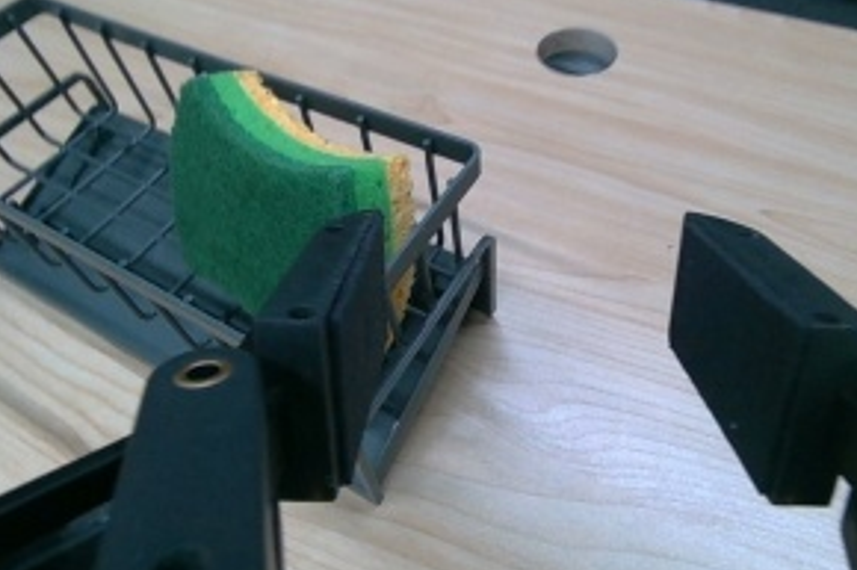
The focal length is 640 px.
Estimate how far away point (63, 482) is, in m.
0.064
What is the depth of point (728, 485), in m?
0.237
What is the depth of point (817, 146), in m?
0.345
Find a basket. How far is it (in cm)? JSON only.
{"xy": [25, 116], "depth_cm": 29.7}
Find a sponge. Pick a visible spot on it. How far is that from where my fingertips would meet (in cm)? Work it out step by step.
Where the fingertips would meet: pixel (528, 276), depth ≈ 11.2 cm
Sponge: pixel (267, 181), depth ≈ 19.2 cm
Forward = object depth - fingertip depth = 19.2 - 11.2 = 8.0 cm
Right of the fingertips ≈ -7.2 cm
Down from the fingertips ≈ -2.4 cm
Straight-line distance = √(forward² + right² + down²) = √(8.0² + (-7.2)² + (-2.4)²) = 11.0 cm
